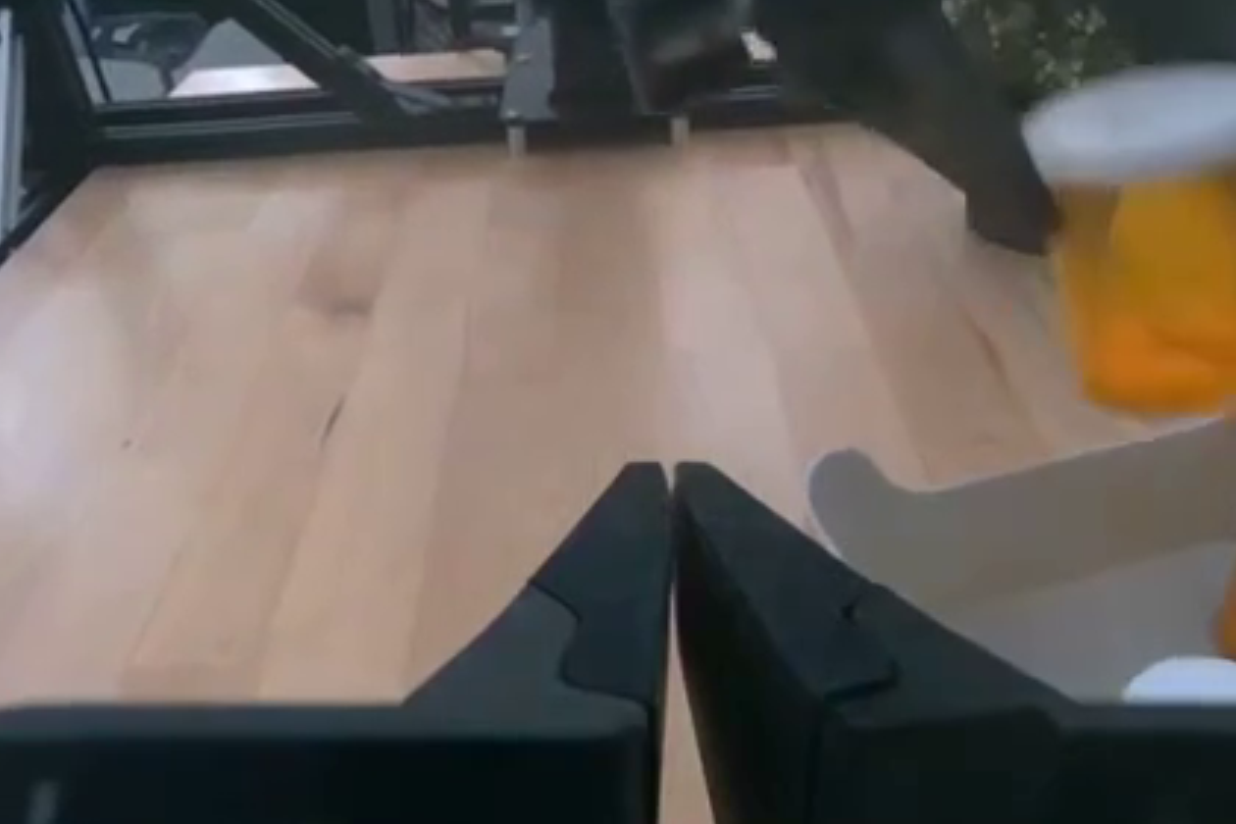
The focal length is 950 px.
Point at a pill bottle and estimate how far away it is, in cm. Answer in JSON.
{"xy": [1149, 142], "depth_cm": 19.3}
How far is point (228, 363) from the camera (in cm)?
44.8
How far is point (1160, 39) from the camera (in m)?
0.223
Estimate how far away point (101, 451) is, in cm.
40.1
